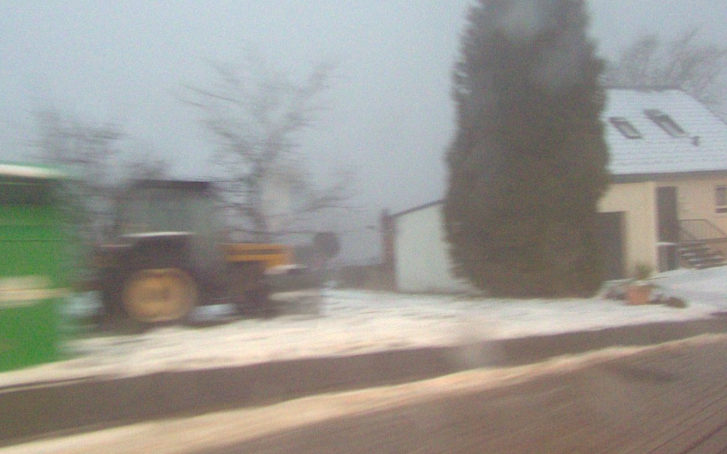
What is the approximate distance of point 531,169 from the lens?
14373mm

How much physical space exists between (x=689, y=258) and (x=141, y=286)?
23138 millimetres

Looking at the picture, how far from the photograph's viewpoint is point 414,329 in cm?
807

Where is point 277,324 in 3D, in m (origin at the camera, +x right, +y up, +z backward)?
(-1.30, -1.40, -8.58)

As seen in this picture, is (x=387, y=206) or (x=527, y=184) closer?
(x=527, y=184)

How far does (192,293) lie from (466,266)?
935cm

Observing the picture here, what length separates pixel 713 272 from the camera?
19.3 m

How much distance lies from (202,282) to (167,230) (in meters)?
1.10

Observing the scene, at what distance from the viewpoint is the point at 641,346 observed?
26.3 ft

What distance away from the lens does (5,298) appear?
5.28m

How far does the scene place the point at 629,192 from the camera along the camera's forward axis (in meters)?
19.2

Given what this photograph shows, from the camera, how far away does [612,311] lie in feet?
36.1

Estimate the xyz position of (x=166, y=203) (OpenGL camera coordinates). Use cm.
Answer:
(-308, 36, -880)

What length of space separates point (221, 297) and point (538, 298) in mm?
7640

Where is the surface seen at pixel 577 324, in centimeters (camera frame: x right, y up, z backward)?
(333, -148, -942)

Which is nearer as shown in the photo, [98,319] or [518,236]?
[98,319]

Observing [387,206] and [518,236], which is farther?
[387,206]

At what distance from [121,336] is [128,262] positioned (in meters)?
1.09

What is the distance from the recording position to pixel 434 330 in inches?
324

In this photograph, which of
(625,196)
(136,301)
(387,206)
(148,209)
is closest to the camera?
(136,301)

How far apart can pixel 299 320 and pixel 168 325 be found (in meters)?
1.94

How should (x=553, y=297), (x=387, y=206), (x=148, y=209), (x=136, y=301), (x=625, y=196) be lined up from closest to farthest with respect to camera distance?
(x=136, y=301) → (x=148, y=209) → (x=553, y=297) → (x=625, y=196) → (x=387, y=206)

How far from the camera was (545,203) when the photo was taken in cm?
1445
